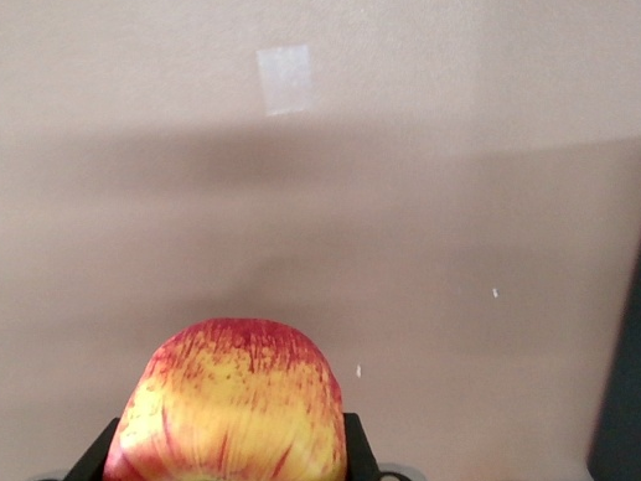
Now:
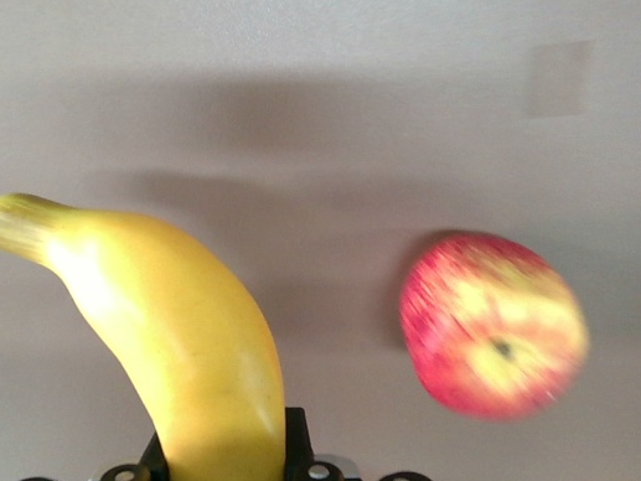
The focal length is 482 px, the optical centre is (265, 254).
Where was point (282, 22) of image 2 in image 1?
[35, 44]
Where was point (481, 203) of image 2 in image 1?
[249, 193]
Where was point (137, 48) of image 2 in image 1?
out of view
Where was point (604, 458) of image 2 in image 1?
[423, 426]
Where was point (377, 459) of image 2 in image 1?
hidden
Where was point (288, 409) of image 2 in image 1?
on the gripper
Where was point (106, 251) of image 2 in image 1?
out of view
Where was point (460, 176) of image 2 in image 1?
[224, 169]
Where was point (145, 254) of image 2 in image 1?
out of view
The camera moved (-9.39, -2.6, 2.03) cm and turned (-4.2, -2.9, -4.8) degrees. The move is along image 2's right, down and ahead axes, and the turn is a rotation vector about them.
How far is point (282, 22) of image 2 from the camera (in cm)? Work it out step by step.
In image 1: (35, 44)
Lens distortion: small
Corrected for the turn = (35, 44) rotated by (4.2, 2.9, 4.8) degrees = (76, -12)
Shift in x = 76 − 282 = -206 px
Pixels from centre = 76 − 265 = -189 px
Depth = (focal length × move right − pixels from centre × move ahead) ÷ shift = (482 × (-9.39) − (-189) × 2.03) ÷ (-206) = (-4525.98 − (-383.67)) ÷ (-206) = -4142.31 ÷ (-206) = 20.1 cm
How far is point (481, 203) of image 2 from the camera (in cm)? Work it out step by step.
In image 1: (249, 193)
Lens distortion: small
Corrected for the turn = (249, 193) rotated by (4.2, 2.9, 4.8) degrees = (280, 157)
Shift in x = 280 − 481 = -201 px
Pixels from centre = 280 − 265 = 15 px
Depth = (focal length × move right − pixels from centre × move ahead) ÷ shift = (482 × (-9.39) − 15 × 2.03) ÷ (-201) = (-4525.98 − 30.45) ÷ (-201) = -4556.43 ÷ (-201) = 22.7 cm
